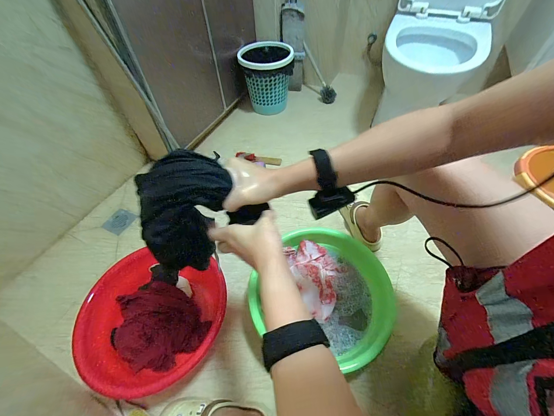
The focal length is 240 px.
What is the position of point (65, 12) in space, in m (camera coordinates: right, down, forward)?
(-0.574, -0.533, 0.662)

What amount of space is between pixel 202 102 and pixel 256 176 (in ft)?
3.364

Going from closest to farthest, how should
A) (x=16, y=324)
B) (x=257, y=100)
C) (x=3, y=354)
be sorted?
(x=3, y=354) < (x=16, y=324) < (x=257, y=100)

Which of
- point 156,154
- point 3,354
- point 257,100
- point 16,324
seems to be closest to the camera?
point 3,354

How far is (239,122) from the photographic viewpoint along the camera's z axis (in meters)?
1.279

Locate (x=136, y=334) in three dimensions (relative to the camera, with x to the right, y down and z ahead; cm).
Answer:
(-37.8, 33.9, 65.5)

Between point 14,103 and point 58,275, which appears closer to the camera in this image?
point 14,103

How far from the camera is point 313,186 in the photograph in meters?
0.360

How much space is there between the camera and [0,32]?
593 millimetres

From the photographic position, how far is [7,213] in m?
0.729

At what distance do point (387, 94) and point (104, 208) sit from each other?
4.387ft

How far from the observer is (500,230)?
46.2 cm

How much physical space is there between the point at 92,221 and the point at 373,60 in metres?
1.669

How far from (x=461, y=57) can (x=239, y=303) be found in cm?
126.6

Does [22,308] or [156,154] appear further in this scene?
[156,154]

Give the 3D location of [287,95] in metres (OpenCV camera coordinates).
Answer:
(0.054, -0.600, 1.291)

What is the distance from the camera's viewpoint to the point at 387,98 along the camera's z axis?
1161 millimetres

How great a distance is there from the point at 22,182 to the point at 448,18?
1.594 m

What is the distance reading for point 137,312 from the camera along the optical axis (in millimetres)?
666

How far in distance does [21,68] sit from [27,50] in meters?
0.052

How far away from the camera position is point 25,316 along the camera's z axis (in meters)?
0.713

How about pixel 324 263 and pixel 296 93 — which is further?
pixel 296 93

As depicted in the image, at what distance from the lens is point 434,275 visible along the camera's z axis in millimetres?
754
